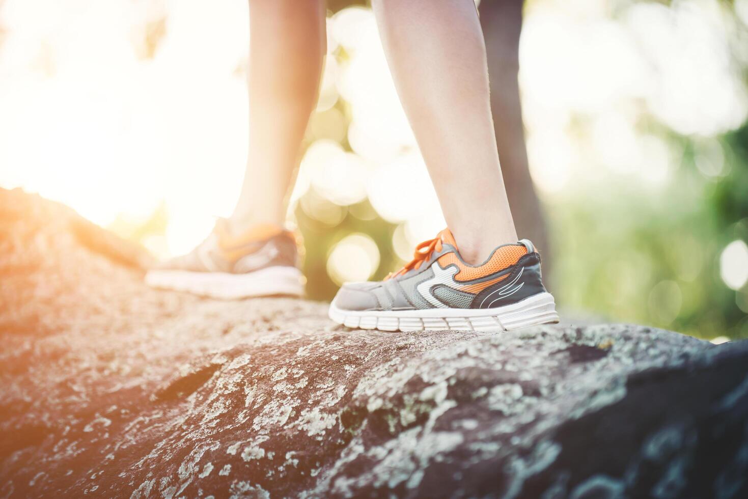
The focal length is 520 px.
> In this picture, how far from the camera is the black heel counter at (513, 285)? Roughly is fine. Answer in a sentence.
The camera is 61cm from the black heel counter at (513, 285).
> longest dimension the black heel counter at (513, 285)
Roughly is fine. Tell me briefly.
About 9cm.
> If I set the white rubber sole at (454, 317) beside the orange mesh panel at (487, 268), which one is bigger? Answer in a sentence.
The bigger one is the white rubber sole.
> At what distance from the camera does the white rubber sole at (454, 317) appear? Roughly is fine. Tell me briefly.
Somewhere near 65cm.
